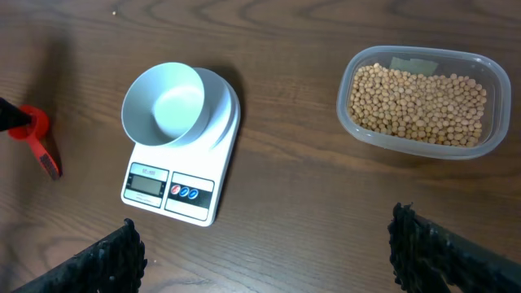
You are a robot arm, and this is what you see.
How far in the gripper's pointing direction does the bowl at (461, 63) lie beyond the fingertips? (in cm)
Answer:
About 22.3 cm
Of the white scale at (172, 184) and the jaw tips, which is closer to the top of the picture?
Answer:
The white scale at (172, 184)
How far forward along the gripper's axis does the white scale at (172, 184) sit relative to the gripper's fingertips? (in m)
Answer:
About 0.245 m
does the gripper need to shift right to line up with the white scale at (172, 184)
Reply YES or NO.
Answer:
NO
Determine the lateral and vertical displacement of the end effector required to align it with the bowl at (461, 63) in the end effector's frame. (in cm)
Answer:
21.9 cm right / 3.4 cm up
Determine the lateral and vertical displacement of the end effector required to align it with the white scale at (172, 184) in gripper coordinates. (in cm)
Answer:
12.2 cm left / 13.5 cm down
